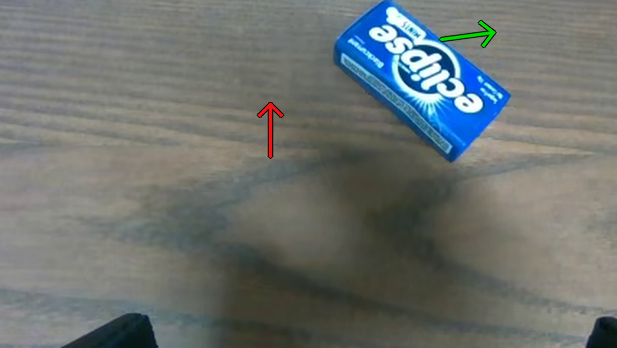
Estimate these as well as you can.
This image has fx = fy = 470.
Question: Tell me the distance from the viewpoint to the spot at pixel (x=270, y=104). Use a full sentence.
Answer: In this image, the depth of the spot at pixel (x=270, y=104) is roughly 22.9 cm.

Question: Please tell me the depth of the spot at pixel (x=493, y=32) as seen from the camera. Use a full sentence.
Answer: The distance from the camera to the spot at pixel (x=493, y=32) comes out to 23.9 cm.

